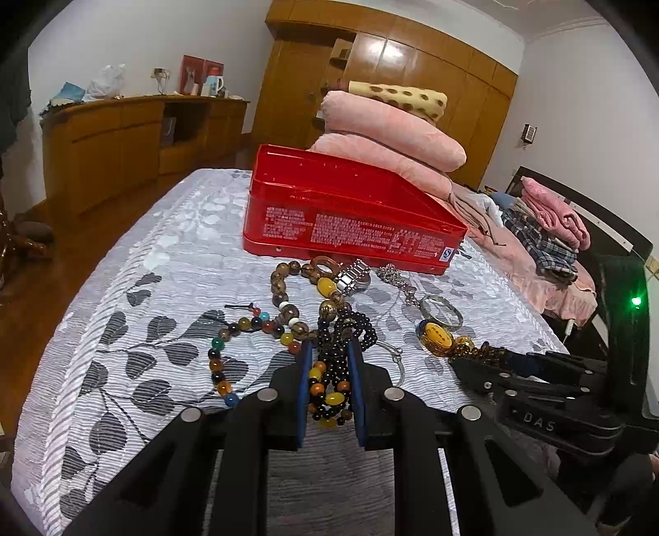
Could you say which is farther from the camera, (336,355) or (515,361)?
(515,361)

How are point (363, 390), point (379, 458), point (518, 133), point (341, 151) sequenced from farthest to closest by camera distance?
point (518, 133) > point (341, 151) > point (379, 458) > point (363, 390)

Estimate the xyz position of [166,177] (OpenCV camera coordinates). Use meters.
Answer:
(-1.187, -0.751, 1.455)

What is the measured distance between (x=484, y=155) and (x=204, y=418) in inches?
153.97

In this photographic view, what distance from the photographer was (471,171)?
2.913m

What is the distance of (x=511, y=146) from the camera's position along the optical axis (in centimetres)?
225.4

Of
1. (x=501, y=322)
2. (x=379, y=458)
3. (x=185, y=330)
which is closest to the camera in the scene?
(x=379, y=458)

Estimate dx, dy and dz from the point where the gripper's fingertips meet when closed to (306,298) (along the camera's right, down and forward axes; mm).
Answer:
(-18, -22, 64)

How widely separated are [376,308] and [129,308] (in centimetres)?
19.2

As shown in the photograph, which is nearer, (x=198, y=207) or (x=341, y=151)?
(x=198, y=207)

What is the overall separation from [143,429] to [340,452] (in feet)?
0.329

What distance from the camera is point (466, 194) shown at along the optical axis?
1162 millimetres

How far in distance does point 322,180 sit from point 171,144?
5.825 feet

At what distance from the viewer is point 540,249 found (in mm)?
842

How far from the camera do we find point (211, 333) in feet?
0.473

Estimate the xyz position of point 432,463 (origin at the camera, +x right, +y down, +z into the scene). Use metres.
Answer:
(0.024, 0.043, 0.045)

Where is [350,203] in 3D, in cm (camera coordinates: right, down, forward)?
(1.8, -6.7, 21.2)

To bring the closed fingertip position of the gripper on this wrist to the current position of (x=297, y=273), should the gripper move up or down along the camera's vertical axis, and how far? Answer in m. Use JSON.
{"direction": "up", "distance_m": 0.041}

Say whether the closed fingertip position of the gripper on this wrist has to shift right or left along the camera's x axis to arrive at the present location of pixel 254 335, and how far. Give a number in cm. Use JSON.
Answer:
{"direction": "left", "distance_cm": 4.8}

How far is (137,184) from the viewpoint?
121.9cm

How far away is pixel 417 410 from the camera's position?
0.066 metres

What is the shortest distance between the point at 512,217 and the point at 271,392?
1.491 m

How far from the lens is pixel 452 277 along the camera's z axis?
0.987 feet

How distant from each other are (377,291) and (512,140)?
3.527 meters

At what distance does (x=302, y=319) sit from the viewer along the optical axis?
178 mm

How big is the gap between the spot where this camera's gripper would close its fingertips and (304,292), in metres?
0.075

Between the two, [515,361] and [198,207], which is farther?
[198,207]
